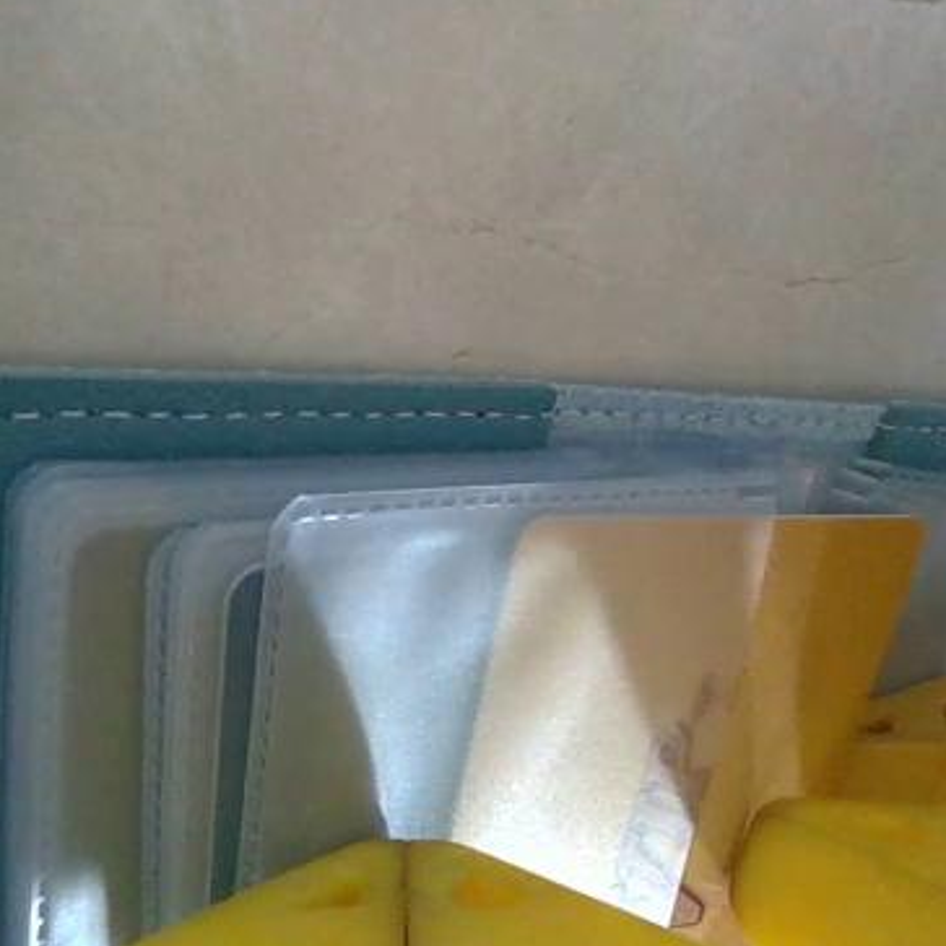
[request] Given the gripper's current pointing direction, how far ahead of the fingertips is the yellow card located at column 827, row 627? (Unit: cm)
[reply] 2.3 cm.
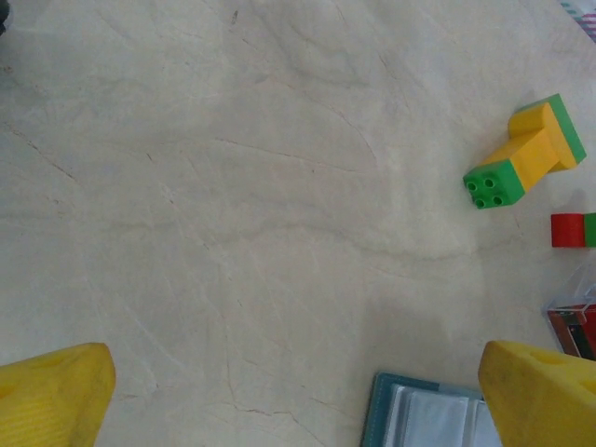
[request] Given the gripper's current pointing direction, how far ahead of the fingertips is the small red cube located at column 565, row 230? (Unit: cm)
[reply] 23.6 cm.
